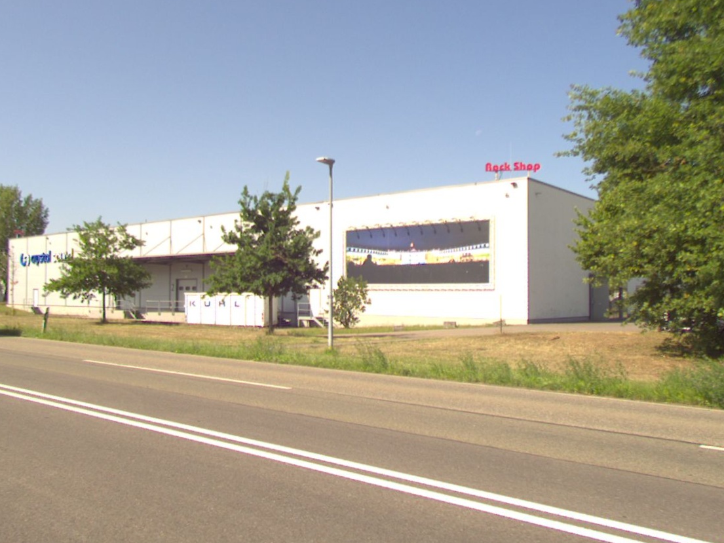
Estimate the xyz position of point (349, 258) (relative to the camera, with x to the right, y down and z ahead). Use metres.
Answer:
(-0.96, -0.93, 47.44)

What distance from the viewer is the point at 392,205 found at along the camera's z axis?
149ft

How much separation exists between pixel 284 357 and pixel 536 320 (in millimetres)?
27858

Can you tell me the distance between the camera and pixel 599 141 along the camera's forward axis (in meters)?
19.1

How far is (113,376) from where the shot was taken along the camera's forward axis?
443 inches

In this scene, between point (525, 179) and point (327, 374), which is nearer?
point (327, 374)

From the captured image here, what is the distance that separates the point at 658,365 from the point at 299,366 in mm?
9239

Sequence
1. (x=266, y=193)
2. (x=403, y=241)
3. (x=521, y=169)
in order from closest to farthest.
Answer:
(x=266, y=193), (x=521, y=169), (x=403, y=241)

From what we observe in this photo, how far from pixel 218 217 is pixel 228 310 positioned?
1205cm

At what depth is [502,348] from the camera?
2277 centimetres

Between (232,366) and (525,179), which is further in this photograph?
(525,179)

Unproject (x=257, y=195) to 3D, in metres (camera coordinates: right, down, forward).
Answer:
(-4.76, -3.32, 29.22)

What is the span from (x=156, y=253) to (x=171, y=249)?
2.58m

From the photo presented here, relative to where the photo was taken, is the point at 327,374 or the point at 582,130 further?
the point at 582,130

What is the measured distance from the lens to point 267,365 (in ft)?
48.9

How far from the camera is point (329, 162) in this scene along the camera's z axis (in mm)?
18211

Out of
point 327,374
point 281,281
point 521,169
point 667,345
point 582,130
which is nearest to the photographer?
point 327,374

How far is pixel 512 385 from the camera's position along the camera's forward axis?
11.4 m

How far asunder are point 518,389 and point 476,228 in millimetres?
31001

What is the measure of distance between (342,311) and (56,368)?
96.1 feet

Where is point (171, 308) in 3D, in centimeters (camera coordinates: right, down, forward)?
(-1695, 318, 5689)

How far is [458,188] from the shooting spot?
4232 centimetres

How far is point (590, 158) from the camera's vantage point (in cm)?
1811
